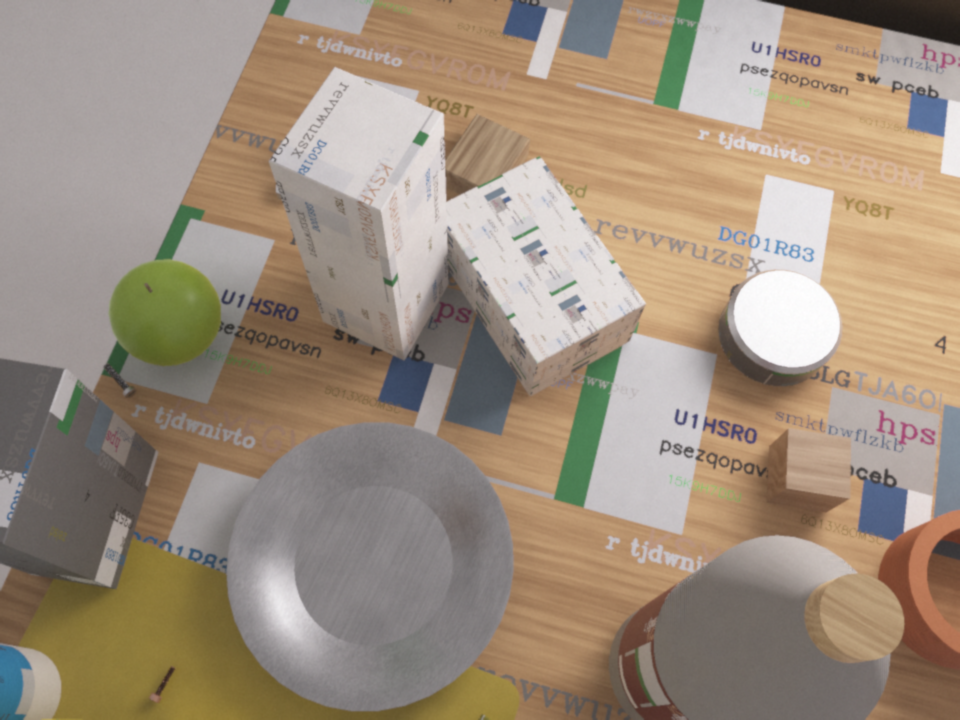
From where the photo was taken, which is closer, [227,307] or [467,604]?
[467,604]

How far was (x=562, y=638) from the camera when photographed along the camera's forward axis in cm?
62.1

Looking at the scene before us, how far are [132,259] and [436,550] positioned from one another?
1.154 m

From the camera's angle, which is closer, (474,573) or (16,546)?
(16,546)

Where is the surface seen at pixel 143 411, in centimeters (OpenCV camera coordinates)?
(-24.8, 3.8, 67.6)

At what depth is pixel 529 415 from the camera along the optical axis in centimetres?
68.0

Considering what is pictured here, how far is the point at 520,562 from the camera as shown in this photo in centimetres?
64.0

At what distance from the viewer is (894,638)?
324 mm

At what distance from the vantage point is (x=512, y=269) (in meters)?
0.649

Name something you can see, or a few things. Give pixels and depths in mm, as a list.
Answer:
- box (538,275): 647 mm

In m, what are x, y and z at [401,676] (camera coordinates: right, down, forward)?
(-0.051, 0.205, 0.595)

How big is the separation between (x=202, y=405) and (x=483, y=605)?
25.4 cm

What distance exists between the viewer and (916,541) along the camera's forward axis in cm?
60.2

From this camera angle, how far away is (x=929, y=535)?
60.4 centimetres

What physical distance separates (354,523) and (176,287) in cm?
20.6

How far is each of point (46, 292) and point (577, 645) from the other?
127.9cm

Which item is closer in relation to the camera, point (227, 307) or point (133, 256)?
point (227, 307)

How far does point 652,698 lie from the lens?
501 mm
